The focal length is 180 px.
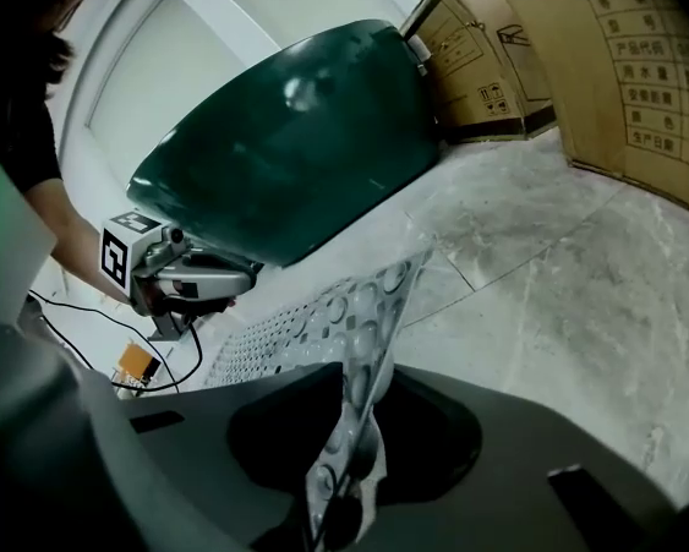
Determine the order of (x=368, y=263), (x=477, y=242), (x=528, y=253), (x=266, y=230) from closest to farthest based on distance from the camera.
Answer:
1. (x=528, y=253)
2. (x=477, y=242)
3. (x=368, y=263)
4. (x=266, y=230)

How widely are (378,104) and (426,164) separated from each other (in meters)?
0.250

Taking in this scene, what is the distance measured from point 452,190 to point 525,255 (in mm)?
274

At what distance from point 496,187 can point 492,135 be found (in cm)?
38.5

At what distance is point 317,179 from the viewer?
50.0 centimetres

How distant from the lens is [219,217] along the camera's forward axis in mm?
496

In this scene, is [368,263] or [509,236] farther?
[368,263]

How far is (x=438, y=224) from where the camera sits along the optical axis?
0.314m

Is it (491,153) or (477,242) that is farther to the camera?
(491,153)

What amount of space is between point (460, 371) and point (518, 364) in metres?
0.052

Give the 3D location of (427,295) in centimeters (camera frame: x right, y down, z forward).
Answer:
(10.7, 2.6, 22.6)

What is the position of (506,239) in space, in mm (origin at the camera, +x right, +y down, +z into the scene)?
(216, -49, 196)

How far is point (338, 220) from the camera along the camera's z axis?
59.4 centimetres

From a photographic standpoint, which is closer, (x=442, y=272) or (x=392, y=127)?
(x=442, y=272)

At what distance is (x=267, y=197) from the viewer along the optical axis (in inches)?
19.63

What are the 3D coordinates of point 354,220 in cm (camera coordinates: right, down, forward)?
(3.2, -18.9, 62.0)

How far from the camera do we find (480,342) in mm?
146

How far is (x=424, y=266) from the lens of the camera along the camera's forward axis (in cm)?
26.4

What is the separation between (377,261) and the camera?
0.358 m

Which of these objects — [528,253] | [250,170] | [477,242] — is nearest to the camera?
[528,253]

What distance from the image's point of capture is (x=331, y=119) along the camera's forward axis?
409 mm

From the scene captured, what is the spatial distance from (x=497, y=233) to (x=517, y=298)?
11.5cm

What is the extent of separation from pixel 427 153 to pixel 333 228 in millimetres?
411
